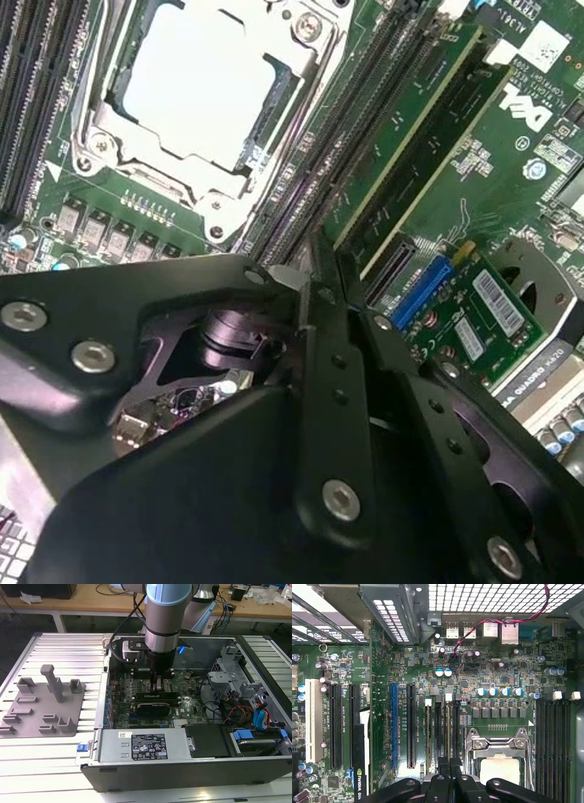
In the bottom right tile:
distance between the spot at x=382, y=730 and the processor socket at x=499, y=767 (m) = 0.131
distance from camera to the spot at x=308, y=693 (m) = 0.181
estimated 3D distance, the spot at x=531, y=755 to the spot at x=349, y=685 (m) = 0.214
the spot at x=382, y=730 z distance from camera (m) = 0.151
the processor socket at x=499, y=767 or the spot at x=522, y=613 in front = spot at x=522, y=613
